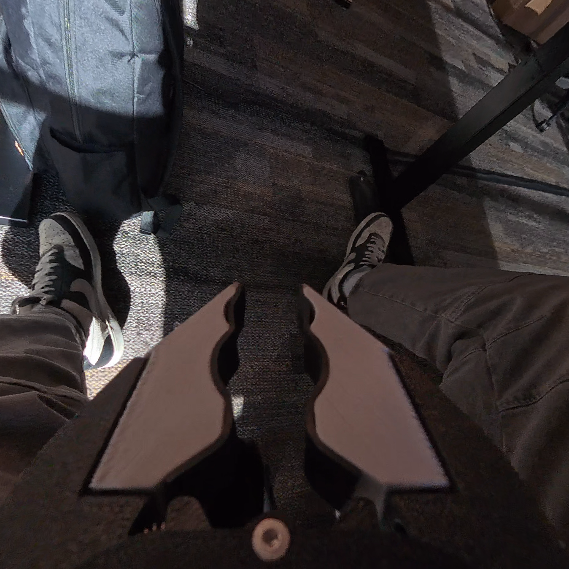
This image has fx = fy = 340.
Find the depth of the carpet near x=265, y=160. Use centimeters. 106.2 cm
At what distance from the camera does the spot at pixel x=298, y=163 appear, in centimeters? 112.3 cm
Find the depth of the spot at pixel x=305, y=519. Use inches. 27.1 in
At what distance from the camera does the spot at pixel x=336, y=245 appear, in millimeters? 1050 mm
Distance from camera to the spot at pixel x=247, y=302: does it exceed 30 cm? yes
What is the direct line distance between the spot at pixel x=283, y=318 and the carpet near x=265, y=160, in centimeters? 50.0 cm
